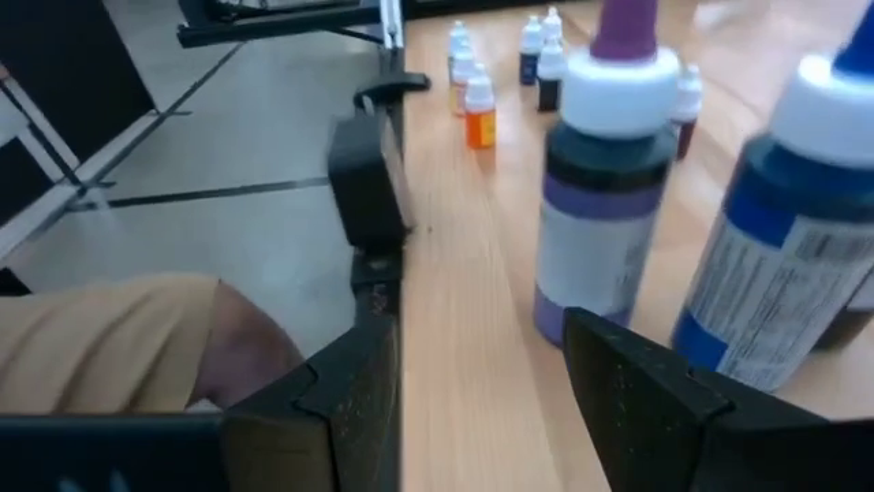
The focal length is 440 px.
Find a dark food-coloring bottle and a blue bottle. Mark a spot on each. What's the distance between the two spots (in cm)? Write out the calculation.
Dark food-coloring bottle: at (611, 141), depth ≈ 11.1 cm
Blue bottle: at (787, 260), depth ≈ 10.5 cm
Offset in the image plane ≈ 5.0 cm
Depth offset = 11.1 − 10.5 = 0.6 cm
Straight-line distance = √(offset in the image plane² + depth offset²) = √(5.0² + 0.6²) = 5.0 cm
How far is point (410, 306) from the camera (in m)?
0.183
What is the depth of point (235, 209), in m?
1.815
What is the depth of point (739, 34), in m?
0.396
